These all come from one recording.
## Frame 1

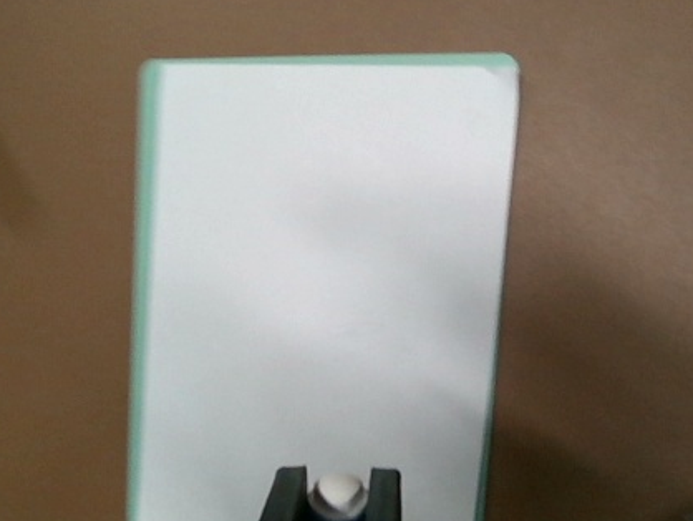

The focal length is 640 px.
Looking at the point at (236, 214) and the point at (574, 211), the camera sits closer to the point at (574, 211).
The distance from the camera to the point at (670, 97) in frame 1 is 29 cm.
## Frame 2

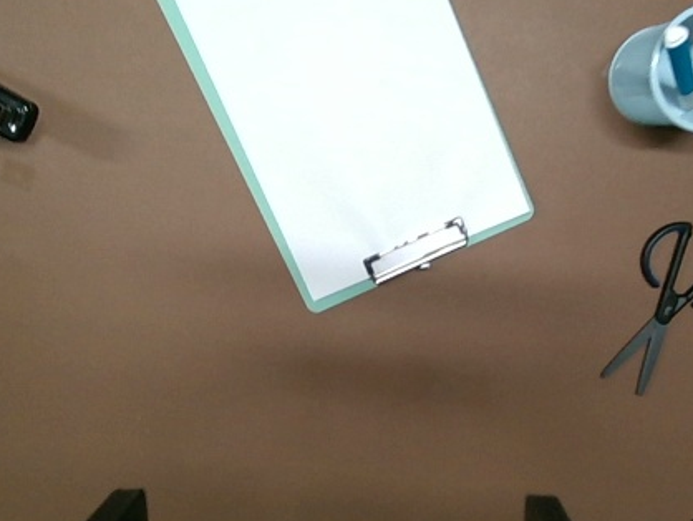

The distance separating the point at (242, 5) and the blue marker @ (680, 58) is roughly 35 cm.
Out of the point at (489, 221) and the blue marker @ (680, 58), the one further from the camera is the point at (489, 221).
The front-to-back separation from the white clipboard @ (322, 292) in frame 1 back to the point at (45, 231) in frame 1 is 7 cm.
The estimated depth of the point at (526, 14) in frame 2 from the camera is 53 cm.
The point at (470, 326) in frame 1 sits 33 cm from the camera.
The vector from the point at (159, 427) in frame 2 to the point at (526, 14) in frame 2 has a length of 50 cm.
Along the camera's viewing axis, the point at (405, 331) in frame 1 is 34 cm out.
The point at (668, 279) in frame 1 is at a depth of 29 cm.
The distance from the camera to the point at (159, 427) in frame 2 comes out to 62 cm.
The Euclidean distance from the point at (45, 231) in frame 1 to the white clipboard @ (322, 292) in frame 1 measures 20 cm.
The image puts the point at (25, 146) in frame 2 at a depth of 58 cm.
